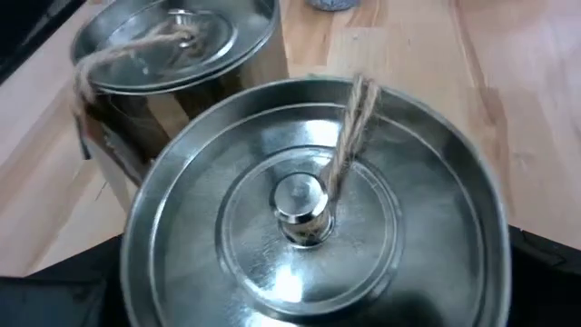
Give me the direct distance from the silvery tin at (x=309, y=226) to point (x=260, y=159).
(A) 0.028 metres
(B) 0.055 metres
A

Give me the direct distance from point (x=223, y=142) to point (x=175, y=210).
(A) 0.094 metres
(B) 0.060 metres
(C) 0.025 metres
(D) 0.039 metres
C

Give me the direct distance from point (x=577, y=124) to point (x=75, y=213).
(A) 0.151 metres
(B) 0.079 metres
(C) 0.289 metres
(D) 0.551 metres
C

